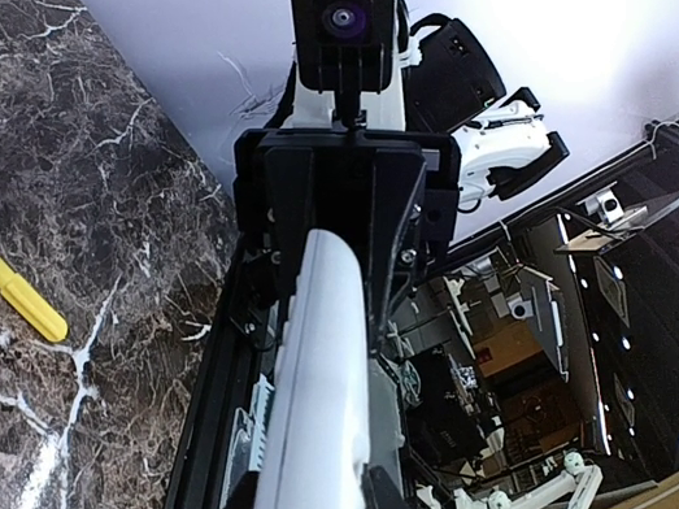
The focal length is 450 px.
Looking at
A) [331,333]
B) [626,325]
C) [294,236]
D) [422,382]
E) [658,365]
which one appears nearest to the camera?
[331,333]

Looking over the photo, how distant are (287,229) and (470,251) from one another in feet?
2.27

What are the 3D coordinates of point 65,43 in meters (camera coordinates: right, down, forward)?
(-0.325, -0.255, 0.421)

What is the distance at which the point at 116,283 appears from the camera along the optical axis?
0.36 metres

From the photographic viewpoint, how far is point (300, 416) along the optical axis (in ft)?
0.27

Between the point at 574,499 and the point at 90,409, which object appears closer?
the point at 90,409

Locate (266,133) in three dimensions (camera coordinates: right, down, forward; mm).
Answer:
(-32, -55, 193)

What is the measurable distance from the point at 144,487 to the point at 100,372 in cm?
9.4

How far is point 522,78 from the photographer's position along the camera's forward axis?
2.148 ft

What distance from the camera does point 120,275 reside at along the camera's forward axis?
14.43 inches

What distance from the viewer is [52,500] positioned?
204 mm

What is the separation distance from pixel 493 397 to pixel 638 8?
4.42 metres

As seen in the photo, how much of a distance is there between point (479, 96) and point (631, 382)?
18.517 ft

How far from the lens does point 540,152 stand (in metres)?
0.44

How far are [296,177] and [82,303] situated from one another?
0.25 meters

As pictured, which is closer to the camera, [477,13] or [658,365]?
[477,13]

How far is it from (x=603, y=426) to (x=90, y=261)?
5.80 m

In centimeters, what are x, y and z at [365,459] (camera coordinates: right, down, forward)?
(0.6, 4.2, 8.6)

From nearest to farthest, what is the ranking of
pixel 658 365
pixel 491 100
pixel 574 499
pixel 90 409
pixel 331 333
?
pixel 331 333
pixel 491 100
pixel 90 409
pixel 574 499
pixel 658 365

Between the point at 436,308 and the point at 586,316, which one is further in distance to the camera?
the point at 586,316

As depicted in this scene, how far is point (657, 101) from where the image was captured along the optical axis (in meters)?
0.67

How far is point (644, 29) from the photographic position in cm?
59.6

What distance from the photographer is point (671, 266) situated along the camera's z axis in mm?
3637
